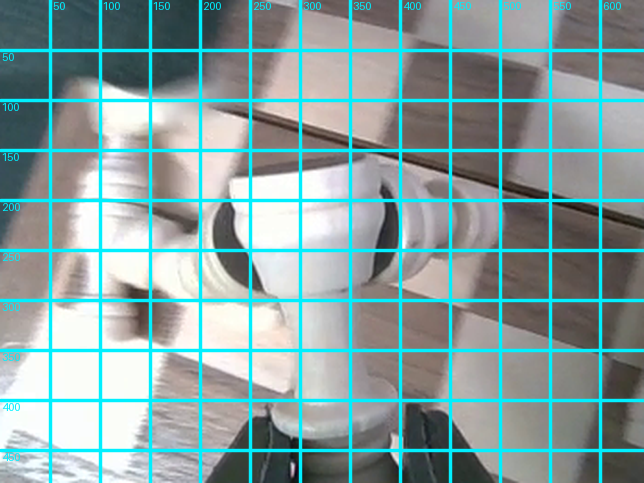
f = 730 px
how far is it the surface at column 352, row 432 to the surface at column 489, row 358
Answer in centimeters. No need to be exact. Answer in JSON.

{"answer_cm": 8}

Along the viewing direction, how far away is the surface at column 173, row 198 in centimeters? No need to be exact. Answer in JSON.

{"answer_cm": 17}

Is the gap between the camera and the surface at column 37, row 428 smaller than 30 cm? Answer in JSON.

{"answer": true}

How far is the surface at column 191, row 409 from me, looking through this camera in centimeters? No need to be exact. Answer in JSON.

{"answer_cm": 16}

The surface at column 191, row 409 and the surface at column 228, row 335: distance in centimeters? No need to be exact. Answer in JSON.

{"answer_cm": 2}

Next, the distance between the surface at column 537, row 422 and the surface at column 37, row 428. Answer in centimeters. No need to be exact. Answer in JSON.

{"answer_cm": 11}

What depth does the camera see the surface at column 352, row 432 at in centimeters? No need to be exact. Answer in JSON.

{"answer_cm": 8}

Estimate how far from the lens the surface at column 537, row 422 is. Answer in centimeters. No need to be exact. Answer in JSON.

{"answer_cm": 15}

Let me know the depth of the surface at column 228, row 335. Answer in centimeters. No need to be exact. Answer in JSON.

{"answer_cm": 17}

